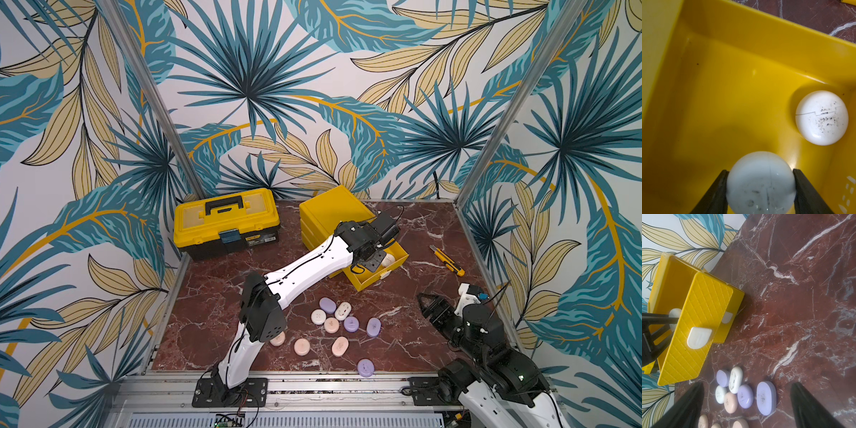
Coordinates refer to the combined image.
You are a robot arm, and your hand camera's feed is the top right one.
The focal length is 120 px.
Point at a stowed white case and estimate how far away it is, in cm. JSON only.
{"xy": [821, 117], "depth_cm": 10.9}
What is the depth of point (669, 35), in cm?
6.7
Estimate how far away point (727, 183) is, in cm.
7.8
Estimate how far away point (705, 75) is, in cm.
13.2
